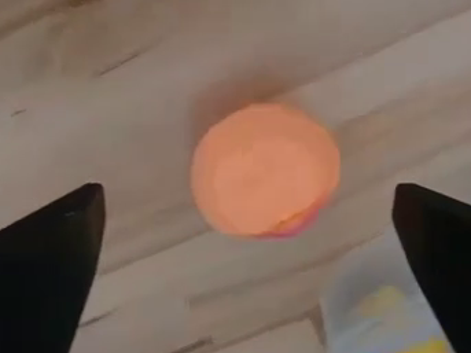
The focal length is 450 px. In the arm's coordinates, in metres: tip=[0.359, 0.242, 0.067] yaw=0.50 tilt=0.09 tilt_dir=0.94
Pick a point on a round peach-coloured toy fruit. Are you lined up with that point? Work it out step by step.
Round peach-coloured toy fruit: pixel (264, 169)
Going straight down, the gripper lands at: (233, 152)
Offset right in the picture ≈ 0.011 m
Offset up in the picture ≈ -0.006 m
Picture right, in the arm's axes = (cos(yaw), sin(yaw)) = (cos(0.50), sin(0.50)) = (0.878, 0.479)
Picture up, in the arm's axes = (-sin(yaw), cos(yaw)) = (-0.479, 0.878)
Move = offset right × picture right + offset up × picture up = 0.011 × (0.878, 0.479) + (-0.006) × (-0.479, 0.878) = (0.013, 0.000) m
Target = tip + move = (0.359, 0.242) + (0.013, 0.000) = (0.372, 0.242) m
Distance to move = √(0.013² + 0.000²) = 0.013 m
Lined up (within 0.02 m)? 0.013 < 0.02, so yes
